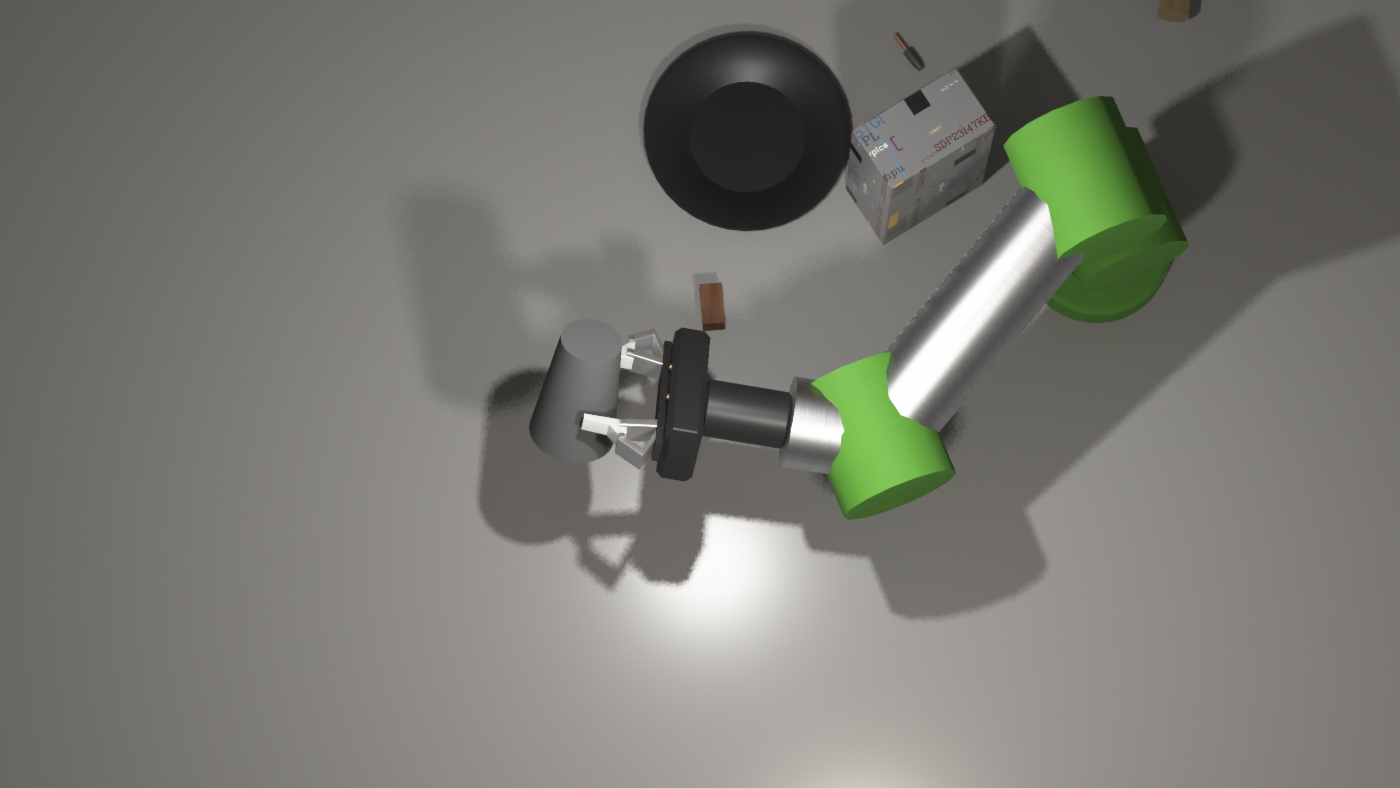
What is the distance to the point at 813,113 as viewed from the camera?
9.858ft

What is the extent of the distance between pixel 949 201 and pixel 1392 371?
0.396 metres

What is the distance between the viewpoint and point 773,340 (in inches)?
116.85

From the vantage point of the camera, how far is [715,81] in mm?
3014

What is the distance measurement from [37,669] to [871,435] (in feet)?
2.390

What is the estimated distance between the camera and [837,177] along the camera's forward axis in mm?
2984

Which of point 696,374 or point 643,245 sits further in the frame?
point 643,245

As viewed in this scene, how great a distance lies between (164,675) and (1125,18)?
98.4cm

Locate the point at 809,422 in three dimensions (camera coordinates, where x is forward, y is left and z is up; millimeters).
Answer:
(2729, -84, -22)

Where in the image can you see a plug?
[909, 54]

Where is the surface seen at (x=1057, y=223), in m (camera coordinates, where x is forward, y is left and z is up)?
(2.706, -0.273, 0.130)

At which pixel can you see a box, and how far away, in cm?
(919, 155), 283.2 cm

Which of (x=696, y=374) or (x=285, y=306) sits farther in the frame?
(x=285, y=306)

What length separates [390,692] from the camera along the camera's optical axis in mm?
2902

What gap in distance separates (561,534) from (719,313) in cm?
22.6

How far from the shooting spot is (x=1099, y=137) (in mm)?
2703

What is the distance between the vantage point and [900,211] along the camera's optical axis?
291.2 cm

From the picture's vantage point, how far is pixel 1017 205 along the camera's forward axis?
2.727m
